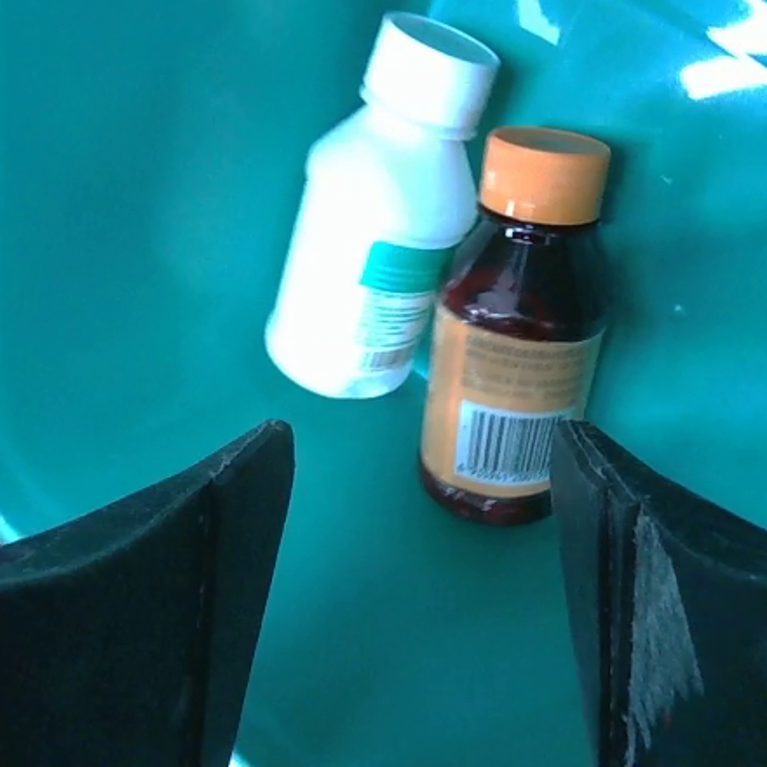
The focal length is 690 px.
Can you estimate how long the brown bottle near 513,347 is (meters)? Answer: The physical length of the brown bottle near 513,347 comes to roughly 0.103 meters.
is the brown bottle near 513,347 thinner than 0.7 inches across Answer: Nope
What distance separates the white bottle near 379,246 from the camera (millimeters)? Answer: In camera coordinates, the white bottle near 379,246 has a depth of 171 millimeters.
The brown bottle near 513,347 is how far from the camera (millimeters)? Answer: The distance from the camera to the brown bottle near 513,347 is 162 millimeters.
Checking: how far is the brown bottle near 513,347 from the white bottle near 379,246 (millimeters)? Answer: Straight-line distance, the brown bottle near 513,347 to the white bottle near 379,246: 42 millimeters.
